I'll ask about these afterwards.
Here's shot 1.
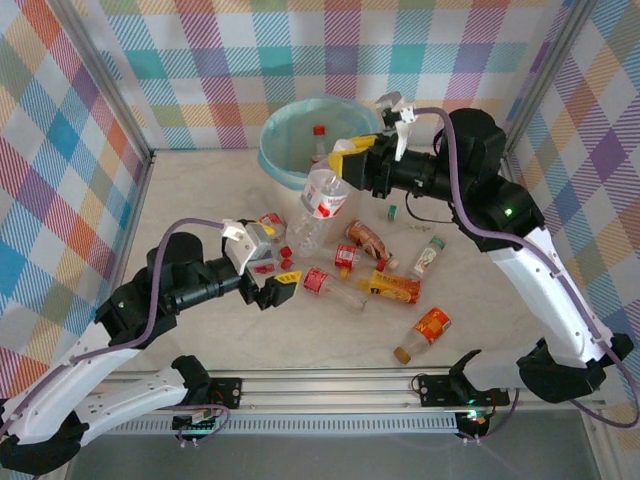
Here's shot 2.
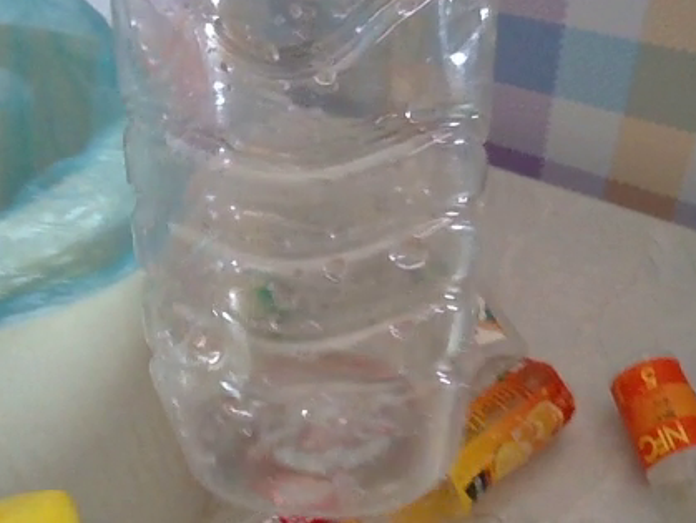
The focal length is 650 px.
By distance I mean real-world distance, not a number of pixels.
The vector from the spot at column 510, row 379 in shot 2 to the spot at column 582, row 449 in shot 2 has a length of 8.6 centimeters.
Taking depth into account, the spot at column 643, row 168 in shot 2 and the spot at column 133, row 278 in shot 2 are 65.5 centimeters apart.
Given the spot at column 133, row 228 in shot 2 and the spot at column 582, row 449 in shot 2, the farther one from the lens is the spot at column 582, row 449 in shot 2.
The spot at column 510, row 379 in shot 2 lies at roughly 47.6 centimeters from the camera.
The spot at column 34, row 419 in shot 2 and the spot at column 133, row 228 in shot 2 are 9.8 centimeters apart.
